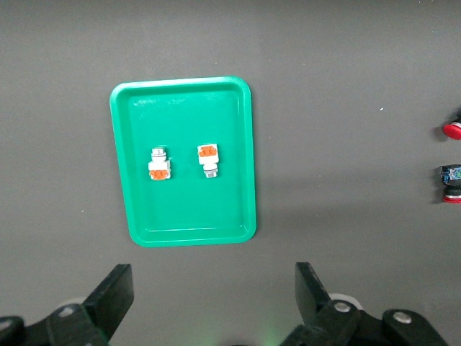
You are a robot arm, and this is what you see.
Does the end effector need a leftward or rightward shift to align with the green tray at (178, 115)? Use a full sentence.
In this image, the green tray at (178, 115) sits on the gripper's left.

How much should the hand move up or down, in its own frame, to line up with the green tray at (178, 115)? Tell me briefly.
Move 14.7cm up.

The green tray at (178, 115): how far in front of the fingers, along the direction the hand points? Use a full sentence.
The fingertips would come level with the green tray at (178, 115) after a forward move of 40.0cm.

